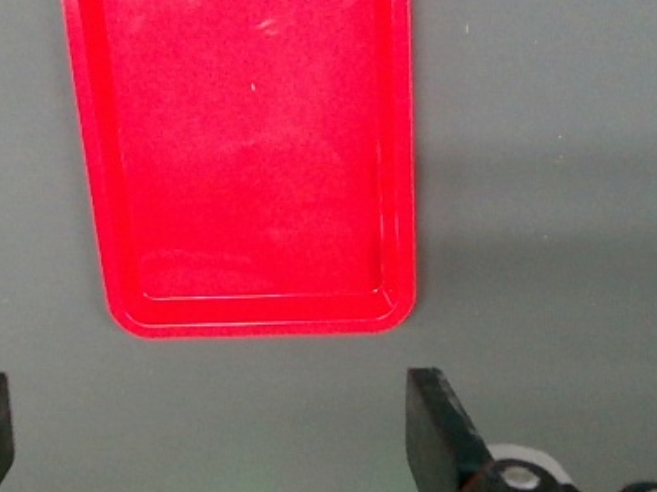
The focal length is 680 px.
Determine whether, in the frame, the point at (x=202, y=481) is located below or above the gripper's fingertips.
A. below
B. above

A

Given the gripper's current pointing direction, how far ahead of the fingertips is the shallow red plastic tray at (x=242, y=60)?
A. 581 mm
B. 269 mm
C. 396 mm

C

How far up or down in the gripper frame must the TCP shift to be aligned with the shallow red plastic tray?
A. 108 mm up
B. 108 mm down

A

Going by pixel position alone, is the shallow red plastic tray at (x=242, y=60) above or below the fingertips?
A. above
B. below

A

